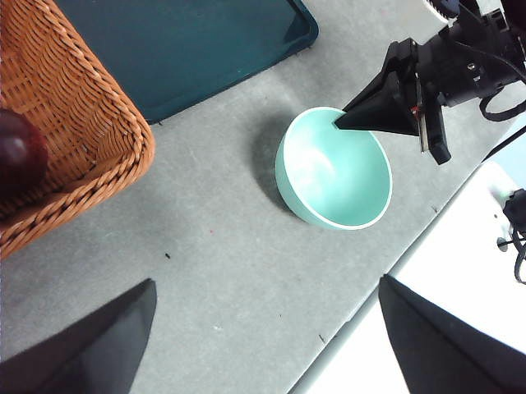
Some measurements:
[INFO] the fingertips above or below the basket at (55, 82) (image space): below
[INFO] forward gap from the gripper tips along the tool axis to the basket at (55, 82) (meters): 0.198
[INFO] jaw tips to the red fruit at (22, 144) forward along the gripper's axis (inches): 5.3
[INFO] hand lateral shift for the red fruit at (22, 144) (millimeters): left 161
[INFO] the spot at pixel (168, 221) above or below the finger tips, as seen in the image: above
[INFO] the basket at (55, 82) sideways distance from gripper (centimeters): left 16.6
